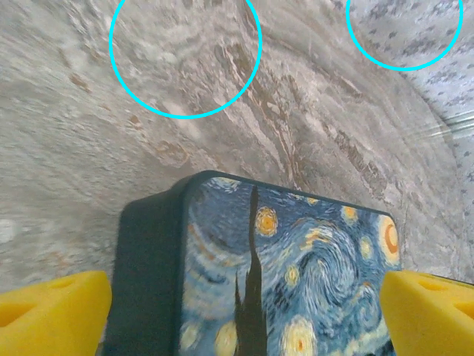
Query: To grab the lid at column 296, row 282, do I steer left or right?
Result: right
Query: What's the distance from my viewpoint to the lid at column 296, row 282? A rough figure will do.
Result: 13cm
